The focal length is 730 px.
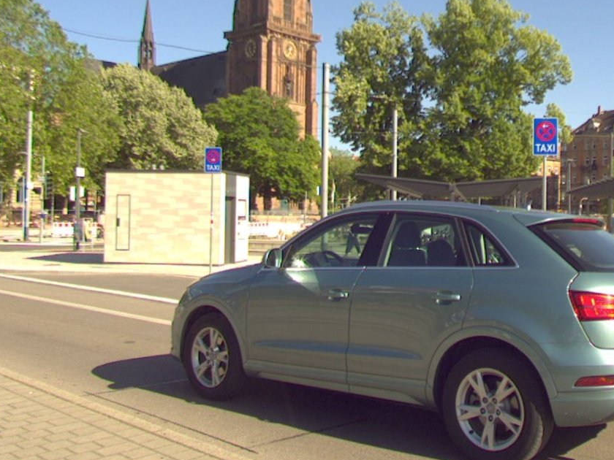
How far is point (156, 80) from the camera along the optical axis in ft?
250

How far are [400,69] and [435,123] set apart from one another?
13.5 meters

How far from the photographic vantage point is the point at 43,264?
82.1 ft

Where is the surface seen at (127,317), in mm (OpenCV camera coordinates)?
(-2684, 1279, 11670)

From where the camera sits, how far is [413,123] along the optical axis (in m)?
62.4

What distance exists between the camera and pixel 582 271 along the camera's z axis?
3.95 meters

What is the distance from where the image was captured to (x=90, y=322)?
11089 mm

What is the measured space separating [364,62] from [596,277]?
201ft

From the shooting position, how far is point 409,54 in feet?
224

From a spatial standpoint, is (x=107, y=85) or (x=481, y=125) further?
(x=107, y=85)

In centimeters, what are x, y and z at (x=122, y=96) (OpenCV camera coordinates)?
(-1798, -1298, 7492)

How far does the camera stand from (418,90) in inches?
2560

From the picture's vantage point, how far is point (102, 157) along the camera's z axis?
70.6m

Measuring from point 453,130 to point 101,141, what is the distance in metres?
31.4

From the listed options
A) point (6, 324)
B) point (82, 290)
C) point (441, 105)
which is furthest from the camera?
point (441, 105)

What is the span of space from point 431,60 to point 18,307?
5934 cm

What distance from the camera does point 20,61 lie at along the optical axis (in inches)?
2557

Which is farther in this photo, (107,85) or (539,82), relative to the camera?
(107,85)

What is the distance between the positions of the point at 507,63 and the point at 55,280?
157 feet

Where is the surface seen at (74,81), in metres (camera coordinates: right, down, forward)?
(-19.67, -12.51, 65.38)

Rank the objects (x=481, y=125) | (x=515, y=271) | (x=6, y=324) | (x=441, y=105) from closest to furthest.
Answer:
(x=515, y=271)
(x=6, y=324)
(x=481, y=125)
(x=441, y=105)

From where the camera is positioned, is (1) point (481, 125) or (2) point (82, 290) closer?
(2) point (82, 290)

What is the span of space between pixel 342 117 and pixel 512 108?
1405 centimetres
